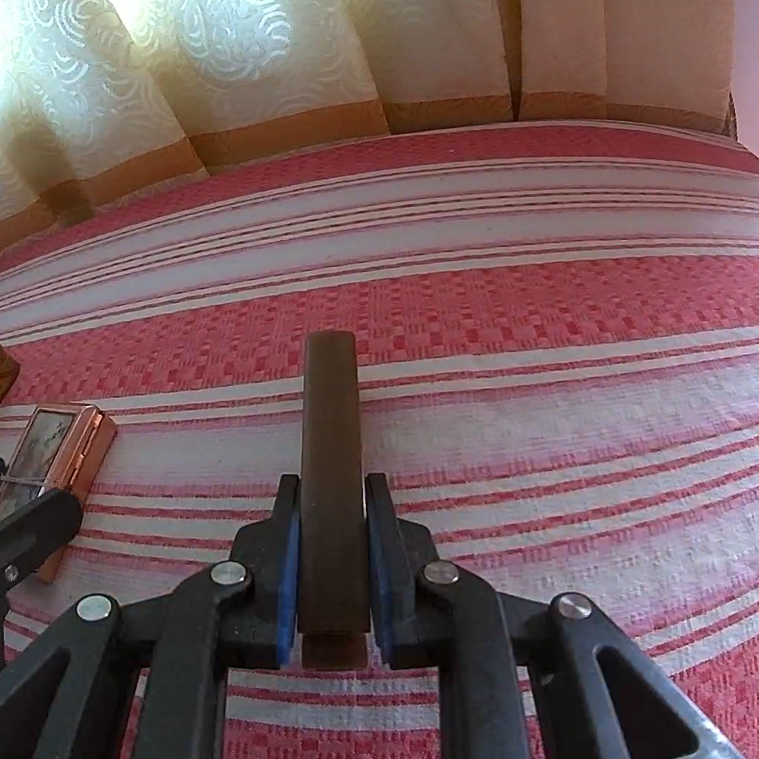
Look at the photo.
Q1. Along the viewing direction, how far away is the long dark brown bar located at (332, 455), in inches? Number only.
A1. 4.4

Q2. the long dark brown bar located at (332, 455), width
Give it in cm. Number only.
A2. 1.5

